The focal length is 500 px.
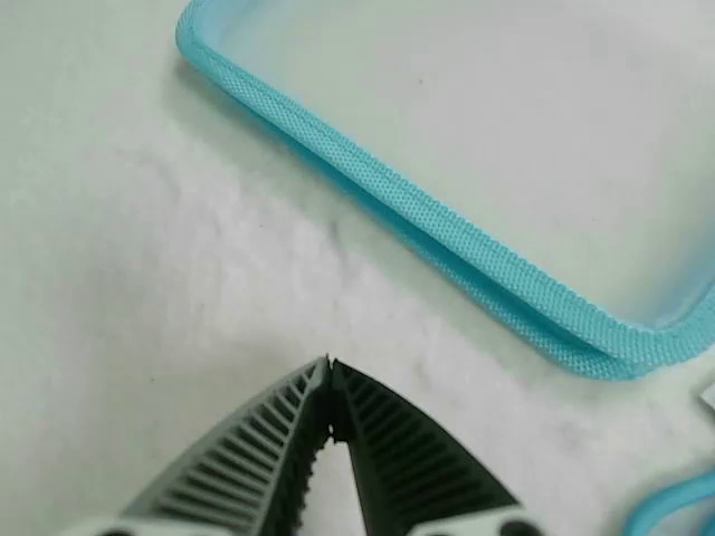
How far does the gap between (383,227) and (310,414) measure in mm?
83

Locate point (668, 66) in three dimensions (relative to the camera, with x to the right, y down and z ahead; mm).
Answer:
(113, -75, 185)

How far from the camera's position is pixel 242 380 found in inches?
6.48

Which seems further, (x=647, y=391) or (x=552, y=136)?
(x=552, y=136)

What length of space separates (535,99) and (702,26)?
69 mm

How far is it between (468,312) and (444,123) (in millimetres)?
72

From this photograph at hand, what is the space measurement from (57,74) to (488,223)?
19.2 centimetres

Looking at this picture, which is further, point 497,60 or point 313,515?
point 497,60

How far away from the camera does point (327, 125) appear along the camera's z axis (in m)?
0.178

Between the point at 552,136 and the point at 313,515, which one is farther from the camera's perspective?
the point at 552,136

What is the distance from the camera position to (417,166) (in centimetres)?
18.1

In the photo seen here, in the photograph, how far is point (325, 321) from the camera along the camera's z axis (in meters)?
0.164

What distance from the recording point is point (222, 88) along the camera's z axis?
0.204 metres

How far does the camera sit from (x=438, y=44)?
0.200 meters

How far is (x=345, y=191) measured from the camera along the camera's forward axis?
0.184m

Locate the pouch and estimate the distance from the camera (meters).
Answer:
(537, 122), 0.184 meters

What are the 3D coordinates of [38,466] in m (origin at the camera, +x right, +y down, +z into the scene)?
(-0.101, 0.062, 0.158)

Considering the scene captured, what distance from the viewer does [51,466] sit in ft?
0.518
